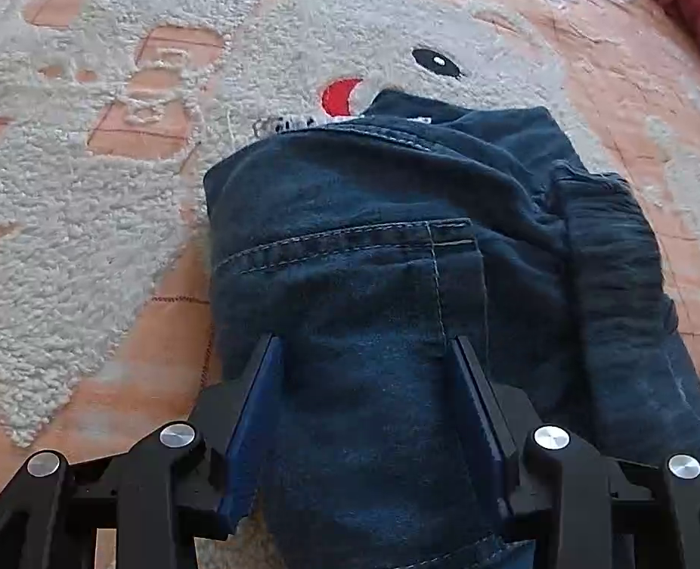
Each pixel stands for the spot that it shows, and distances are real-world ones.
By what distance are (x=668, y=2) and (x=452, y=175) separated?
73.2 cm

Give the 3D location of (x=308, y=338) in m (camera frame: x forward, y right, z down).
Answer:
(0.119, -0.011, 0.014)

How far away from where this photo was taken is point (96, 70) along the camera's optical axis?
0.626ft

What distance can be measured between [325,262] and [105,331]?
80 millimetres

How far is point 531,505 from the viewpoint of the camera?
67mm

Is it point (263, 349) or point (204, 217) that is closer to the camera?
point (263, 349)

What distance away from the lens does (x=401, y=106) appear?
19.6 centimetres

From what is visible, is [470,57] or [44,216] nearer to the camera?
[44,216]

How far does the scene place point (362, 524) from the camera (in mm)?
96

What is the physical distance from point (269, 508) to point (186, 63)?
0.675 feet

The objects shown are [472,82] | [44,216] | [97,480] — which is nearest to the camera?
[97,480]

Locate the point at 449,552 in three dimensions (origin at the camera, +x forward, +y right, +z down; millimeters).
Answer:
(92, 22, 62)

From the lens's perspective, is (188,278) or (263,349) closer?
(263,349)

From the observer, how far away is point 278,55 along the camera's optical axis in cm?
22.7

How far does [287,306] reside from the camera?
12.1 cm

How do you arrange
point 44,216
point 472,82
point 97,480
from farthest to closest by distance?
point 472,82
point 44,216
point 97,480

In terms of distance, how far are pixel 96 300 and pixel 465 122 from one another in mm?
166

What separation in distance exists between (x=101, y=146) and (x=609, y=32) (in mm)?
490

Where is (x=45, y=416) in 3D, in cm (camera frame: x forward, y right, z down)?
(11.9, -9.5, 4.4)

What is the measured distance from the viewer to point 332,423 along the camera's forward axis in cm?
11.0

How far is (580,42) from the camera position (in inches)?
13.81

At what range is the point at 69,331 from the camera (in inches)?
5.32

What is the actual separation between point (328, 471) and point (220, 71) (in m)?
0.195
